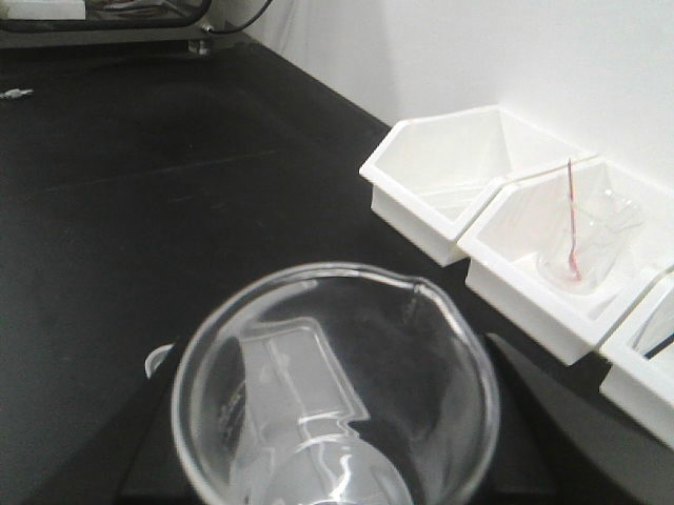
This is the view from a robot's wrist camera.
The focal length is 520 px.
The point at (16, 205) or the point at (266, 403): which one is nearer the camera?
the point at (266, 403)
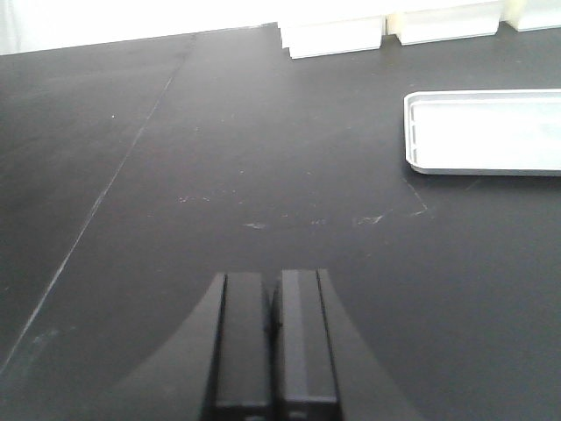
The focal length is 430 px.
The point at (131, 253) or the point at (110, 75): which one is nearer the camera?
the point at (131, 253)
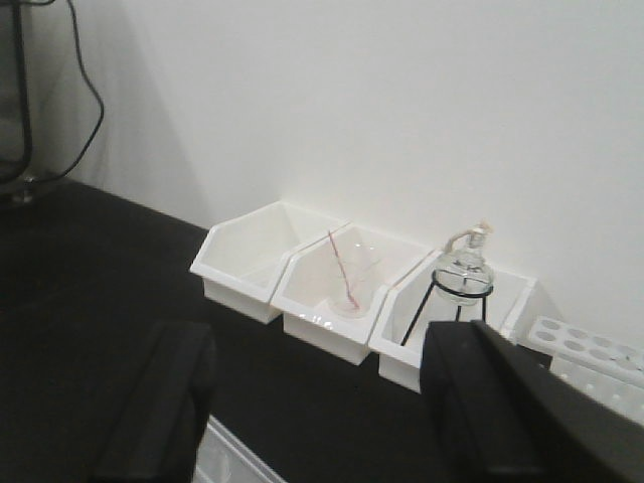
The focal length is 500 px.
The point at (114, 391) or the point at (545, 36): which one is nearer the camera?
the point at (114, 391)
